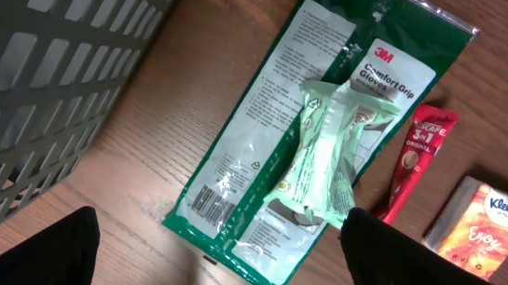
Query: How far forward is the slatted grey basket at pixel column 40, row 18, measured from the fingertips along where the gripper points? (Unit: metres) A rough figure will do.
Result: 0.05 m
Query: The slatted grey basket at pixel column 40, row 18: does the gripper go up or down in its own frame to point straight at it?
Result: Up
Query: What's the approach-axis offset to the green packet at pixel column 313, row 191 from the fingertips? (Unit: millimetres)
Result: 124 mm
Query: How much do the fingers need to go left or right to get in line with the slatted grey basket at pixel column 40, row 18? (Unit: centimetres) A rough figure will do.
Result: Left by 7 cm
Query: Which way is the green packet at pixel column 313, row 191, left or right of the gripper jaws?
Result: Right
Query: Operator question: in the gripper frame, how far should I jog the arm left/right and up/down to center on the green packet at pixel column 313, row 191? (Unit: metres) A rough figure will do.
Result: Right by 0.08 m, down by 0.09 m
